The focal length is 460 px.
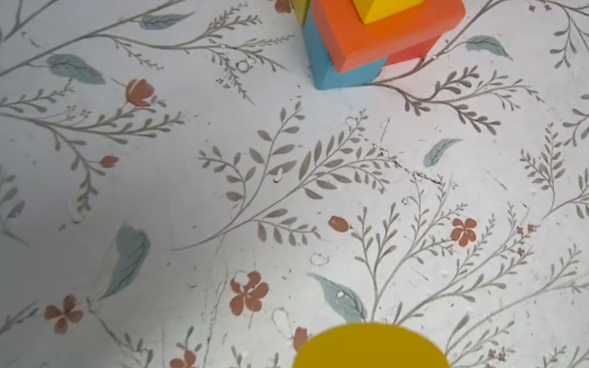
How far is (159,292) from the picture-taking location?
20.1 cm

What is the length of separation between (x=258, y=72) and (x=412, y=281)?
0.12 metres

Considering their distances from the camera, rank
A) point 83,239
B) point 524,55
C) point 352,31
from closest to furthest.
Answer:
1. point 352,31
2. point 83,239
3. point 524,55

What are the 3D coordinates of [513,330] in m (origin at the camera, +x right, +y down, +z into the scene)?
(0.106, 0.067, 0.208)

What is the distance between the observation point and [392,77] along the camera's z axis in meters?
0.23

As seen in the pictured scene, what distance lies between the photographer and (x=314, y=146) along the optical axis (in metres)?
0.22

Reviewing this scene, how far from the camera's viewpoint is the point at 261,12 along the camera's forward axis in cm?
22.5

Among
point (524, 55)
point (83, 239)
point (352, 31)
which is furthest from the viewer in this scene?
point (524, 55)

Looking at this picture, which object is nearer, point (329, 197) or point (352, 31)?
point (352, 31)

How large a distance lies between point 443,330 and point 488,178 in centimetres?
7.4

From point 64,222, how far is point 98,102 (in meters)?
0.05

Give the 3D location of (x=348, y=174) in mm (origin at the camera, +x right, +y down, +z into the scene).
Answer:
(26, -5, 215)

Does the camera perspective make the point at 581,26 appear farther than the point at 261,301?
Yes

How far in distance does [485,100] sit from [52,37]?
202mm

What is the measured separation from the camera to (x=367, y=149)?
21.8 centimetres

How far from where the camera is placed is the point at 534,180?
22.2 cm

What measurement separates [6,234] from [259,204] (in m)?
0.10

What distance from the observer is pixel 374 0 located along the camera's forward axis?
16.3cm

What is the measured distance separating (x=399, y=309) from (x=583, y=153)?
0.13m

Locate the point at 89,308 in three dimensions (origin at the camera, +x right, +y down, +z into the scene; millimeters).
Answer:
(-77, 45, 198)

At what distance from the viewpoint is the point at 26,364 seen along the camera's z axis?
0.19 meters

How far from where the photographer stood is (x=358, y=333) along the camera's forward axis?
9.4 centimetres
